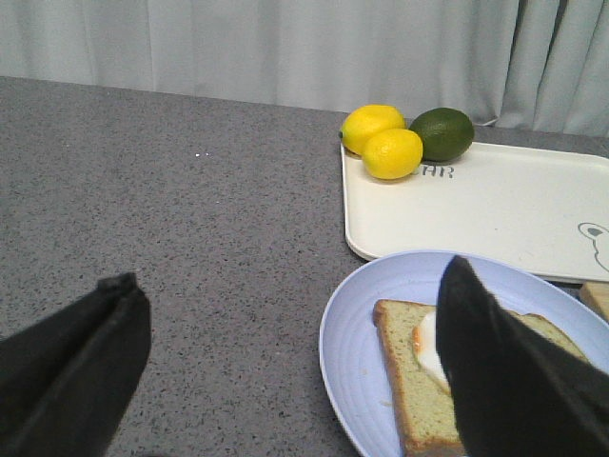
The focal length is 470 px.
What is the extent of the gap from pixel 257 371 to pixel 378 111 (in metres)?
0.36

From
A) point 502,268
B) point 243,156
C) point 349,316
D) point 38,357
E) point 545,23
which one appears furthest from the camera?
point 545,23

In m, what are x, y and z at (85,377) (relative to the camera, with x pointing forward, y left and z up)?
(0.075, 0.035, -0.027)

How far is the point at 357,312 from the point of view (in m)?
0.36

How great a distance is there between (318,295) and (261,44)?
16.71 inches

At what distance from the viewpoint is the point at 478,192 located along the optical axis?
55.4 cm

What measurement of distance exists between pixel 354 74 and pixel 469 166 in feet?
0.72

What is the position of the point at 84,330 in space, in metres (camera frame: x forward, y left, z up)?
(0.077, 0.036, -0.020)

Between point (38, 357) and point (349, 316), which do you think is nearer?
point (38, 357)

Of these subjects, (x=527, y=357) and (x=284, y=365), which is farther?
(x=284, y=365)

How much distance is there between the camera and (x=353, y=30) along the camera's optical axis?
660 millimetres

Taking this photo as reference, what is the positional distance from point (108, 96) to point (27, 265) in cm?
37.0

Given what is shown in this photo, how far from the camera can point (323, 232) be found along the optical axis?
0.46 metres

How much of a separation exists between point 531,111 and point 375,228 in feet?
1.33

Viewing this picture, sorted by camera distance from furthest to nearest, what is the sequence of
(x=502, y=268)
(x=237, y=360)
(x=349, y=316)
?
(x=502, y=268), (x=349, y=316), (x=237, y=360)

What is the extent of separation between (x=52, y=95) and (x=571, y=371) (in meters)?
0.74

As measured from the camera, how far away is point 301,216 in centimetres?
48.3

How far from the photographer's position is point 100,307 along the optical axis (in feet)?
0.27

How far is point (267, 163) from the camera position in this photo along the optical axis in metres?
0.57

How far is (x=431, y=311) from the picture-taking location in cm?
34.3

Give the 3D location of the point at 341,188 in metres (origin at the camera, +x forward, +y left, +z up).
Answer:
(0.537, -0.041, 0.021)

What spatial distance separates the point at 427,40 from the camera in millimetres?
665

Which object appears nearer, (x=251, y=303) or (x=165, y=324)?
(x=165, y=324)
